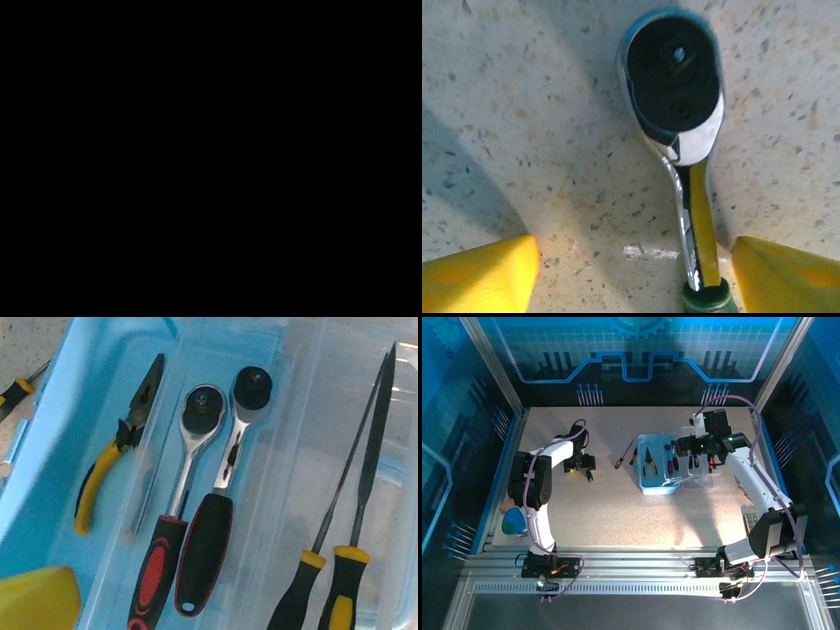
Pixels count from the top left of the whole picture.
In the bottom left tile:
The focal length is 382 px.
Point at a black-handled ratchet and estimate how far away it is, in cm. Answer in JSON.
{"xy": [207, 553], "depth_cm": 20.9}
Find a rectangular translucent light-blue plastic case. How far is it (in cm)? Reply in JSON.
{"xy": [94, 334], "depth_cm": 29.7}
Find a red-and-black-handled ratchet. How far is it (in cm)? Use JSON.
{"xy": [158, 567], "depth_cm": 20.9}
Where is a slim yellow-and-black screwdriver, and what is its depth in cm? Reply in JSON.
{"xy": [3, 407], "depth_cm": 32.9}
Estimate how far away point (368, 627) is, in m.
0.276
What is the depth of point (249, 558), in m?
0.294
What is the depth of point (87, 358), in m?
0.294
